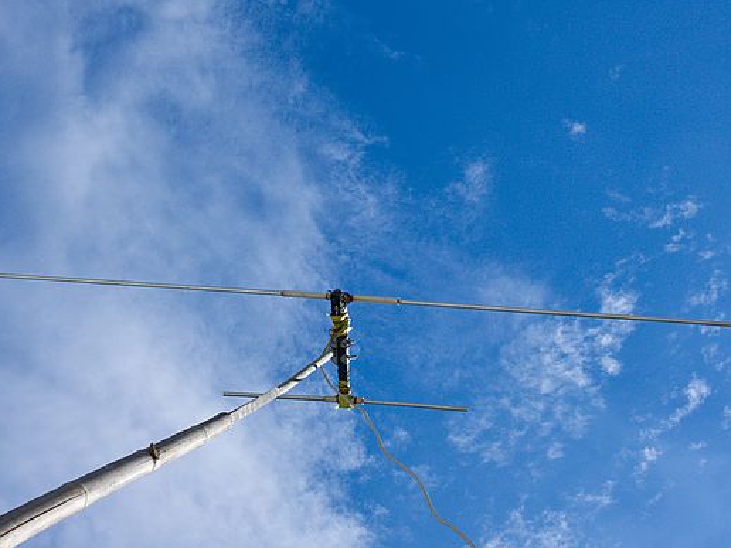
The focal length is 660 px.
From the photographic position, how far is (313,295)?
11.9 m

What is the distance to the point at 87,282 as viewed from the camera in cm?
1099

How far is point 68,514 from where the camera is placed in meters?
5.35

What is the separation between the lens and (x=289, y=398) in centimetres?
1286

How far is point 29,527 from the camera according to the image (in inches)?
192

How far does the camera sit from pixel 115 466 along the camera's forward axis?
6.04 m

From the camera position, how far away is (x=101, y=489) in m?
5.71
